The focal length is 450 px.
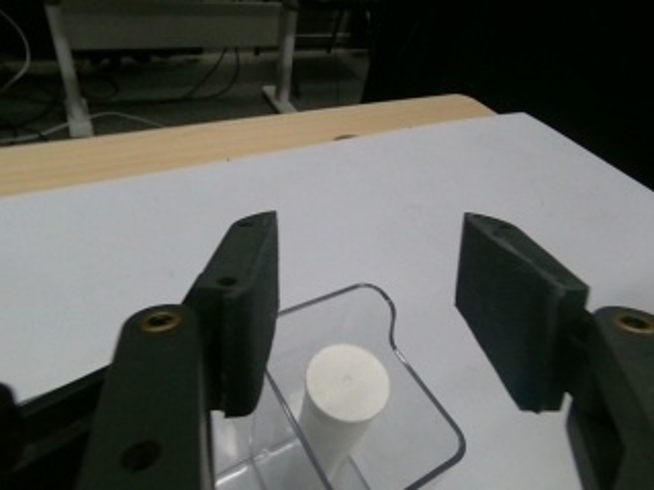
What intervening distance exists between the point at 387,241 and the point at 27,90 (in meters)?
1.77

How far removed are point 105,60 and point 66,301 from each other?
1.90 m

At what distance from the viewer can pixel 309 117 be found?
492 mm

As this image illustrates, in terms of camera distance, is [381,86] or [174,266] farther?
[381,86]

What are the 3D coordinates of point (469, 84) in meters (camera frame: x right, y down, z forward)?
(0.370, -0.417, 1.141)

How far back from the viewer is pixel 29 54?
63.00 inches

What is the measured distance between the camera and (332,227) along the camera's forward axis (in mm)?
331

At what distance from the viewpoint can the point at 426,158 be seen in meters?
0.43

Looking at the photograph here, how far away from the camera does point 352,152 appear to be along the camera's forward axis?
41.5 cm

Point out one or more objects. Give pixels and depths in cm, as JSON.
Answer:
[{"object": "white cylinder", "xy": [346, 393], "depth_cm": 14.2}]

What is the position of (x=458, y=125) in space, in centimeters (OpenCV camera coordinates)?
(14.8, -13.4, 49.3)

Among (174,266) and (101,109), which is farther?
(101,109)

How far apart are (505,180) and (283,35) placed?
1349 millimetres

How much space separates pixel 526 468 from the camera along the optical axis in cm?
21.8

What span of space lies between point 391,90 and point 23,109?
4.011ft

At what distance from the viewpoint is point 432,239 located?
0.34 m

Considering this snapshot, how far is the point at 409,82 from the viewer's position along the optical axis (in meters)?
1.28

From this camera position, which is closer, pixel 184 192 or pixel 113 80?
pixel 184 192
